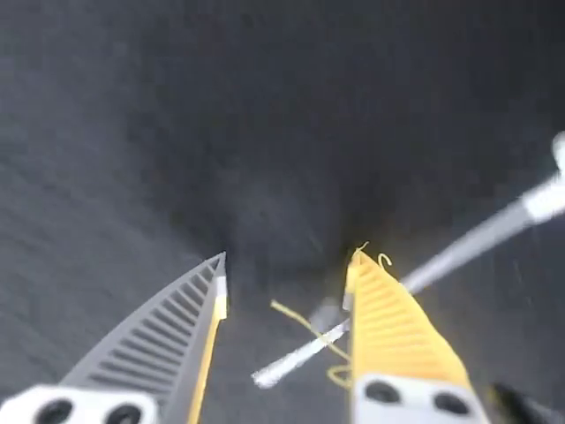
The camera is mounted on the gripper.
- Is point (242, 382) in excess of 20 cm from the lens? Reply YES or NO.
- NO
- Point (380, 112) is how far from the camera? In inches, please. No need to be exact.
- 4 in
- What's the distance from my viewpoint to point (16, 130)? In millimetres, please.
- 107 mm
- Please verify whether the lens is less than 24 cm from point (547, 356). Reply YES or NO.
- YES
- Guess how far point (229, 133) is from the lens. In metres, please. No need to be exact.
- 0.11 m
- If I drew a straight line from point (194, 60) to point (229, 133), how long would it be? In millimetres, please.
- 20 mm
